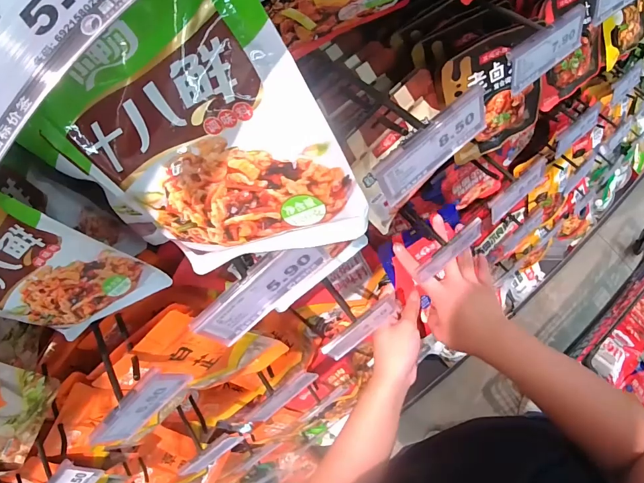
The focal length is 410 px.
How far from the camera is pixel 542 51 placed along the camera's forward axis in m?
0.25

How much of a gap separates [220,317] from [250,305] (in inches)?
0.87

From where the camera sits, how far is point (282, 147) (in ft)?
0.65

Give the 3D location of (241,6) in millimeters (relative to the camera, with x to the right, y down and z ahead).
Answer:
(-35, -101, 151)

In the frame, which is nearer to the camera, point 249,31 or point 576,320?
point 249,31

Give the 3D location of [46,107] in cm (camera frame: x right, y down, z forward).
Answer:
(-15.2, -8.0, 17.9)

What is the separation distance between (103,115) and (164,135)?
0.04 m

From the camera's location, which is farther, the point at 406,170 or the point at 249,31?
the point at 406,170

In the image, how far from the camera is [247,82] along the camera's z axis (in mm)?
174

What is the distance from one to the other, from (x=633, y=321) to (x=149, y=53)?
1.15 m

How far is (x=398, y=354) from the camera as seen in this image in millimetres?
468

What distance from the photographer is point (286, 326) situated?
2.030ft

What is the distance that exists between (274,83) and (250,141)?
34 mm

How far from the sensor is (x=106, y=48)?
0.15 metres

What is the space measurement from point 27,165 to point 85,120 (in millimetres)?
94

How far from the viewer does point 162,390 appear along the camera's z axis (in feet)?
0.92

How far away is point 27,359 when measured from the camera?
12.72 inches

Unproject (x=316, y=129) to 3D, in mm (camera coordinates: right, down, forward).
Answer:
(-3, -54, 190)

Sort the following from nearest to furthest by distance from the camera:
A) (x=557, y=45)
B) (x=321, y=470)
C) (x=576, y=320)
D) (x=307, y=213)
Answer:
1. (x=307, y=213)
2. (x=557, y=45)
3. (x=321, y=470)
4. (x=576, y=320)

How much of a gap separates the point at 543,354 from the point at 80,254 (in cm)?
43.4

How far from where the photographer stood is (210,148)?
201mm

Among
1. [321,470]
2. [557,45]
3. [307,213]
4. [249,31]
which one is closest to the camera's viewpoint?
[249,31]

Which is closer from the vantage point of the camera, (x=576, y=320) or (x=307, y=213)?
(x=307, y=213)
